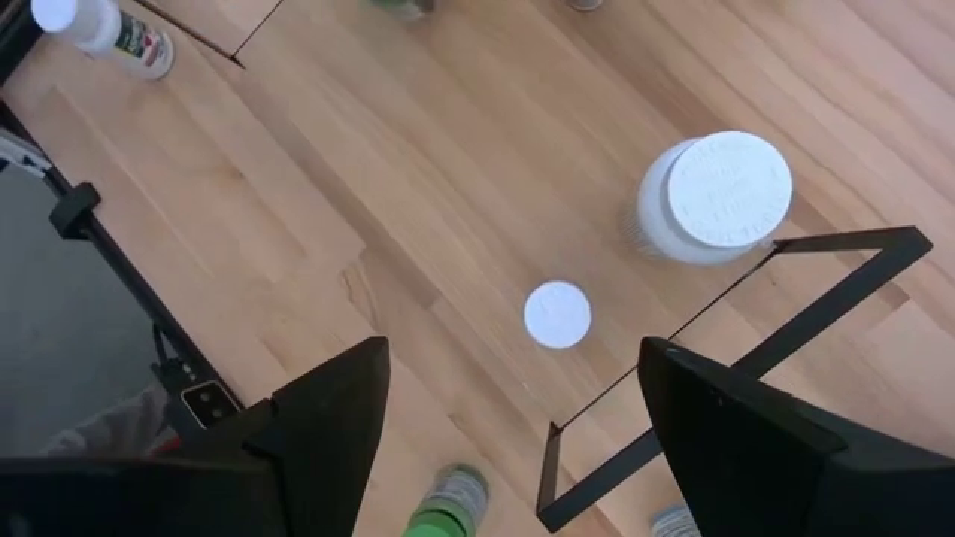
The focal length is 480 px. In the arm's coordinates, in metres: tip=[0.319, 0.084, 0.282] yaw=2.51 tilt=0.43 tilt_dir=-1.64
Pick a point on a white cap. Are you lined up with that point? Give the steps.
White cap: pixel (558, 306)
Where the gripper would land: (566, 307)
Error right in the picture ≈ -0.004 m
Error up in the picture ≈ 0.001 m
Picture right, in the arm's axes = (cos(yaw), sin(yaw)) = (cos(2.51), sin(2.51)) = (-0.807, 0.590)
Picture up, in the arm's axes = (-sin(yaw), cos(yaw)) = (-0.590, -0.807)
Move = error right * picture right + error up * picture up = -0.004 * (-0.807, 0.590) + 0.001 * (-0.590, -0.807) = (0.003, -0.003) m
New position = tip + move = (0.319, 0.084) + (0.003, -0.003) = (0.322, 0.081) m
Distance to move = sqrt(0.003^2 + (-0.003)^2) = 0.004 m
Lined up (within 0.02 m)? 0.004 < 0.02, so yes
